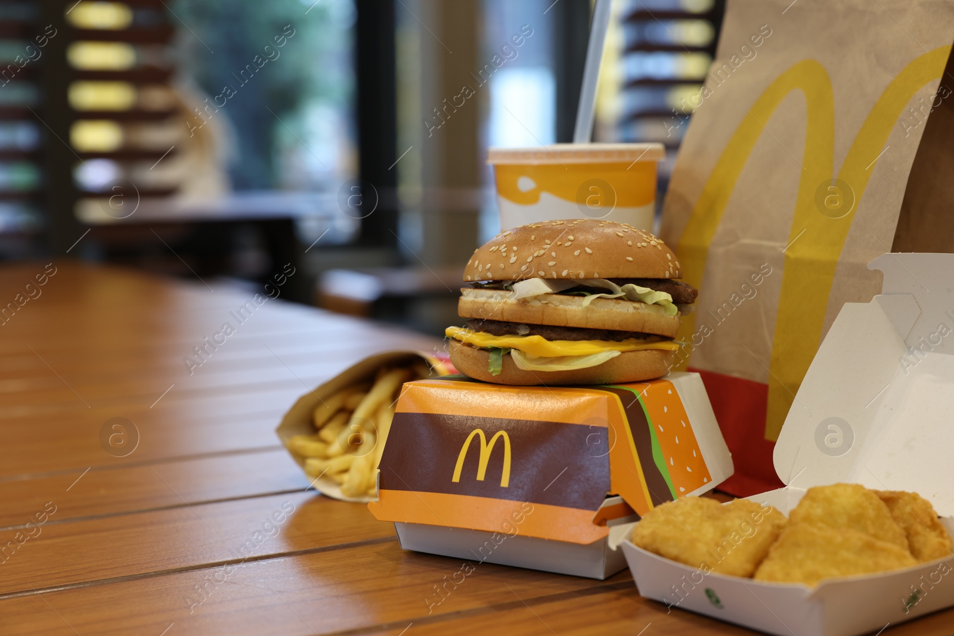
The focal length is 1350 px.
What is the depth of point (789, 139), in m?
0.644
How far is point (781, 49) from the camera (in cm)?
65.8
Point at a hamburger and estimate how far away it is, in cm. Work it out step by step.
Position in the image: (570, 306)
Edge pixels: (448, 329), (696, 291)
Span in pixels = √((696 − 448)² + (329 − 291)²) = 251 px
Physical span ≈ 10.8 cm
Depth = focal length × physical span / span in pixels = 1350 × 10.8 / 251 = 58.1 cm
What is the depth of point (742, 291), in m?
0.650
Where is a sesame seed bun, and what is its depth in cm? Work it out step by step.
Position in the image: (586, 376)
Edge pixels: (454, 366), (668, 370)
Span in pixels = √((668 − 454)² + (370 − 366)²) = 214 px
Physical span ≈ 9.1 cm
Depth = focal length × physical span / span in pixels = 1350 × 9.1 / 214 = 57.4 cm
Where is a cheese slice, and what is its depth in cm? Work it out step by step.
Position in the image: (554, 346)
Edge pixels: (443, 333), (677, 348)
Span in pixels = √((677 − 443)² + (348 − 333)²) = 234 px
Physical span ≈ 9.8 cm
Depth = focal length × physical span / span in pixels = 1350 × 9.8 / 234 = 56.5 cm
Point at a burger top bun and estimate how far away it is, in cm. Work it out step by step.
Position in the image: (572, 253)
Edge pixels: (471, 257), (672, 251)
Span in pixels = √((672 − 471)² + (257 − 251)²) = 201 px
Physical span ≈ 8.7 cm
Depth = focal length × physical span / span in pixels = 1350 × 8.7 / 201 = 58.4 cm
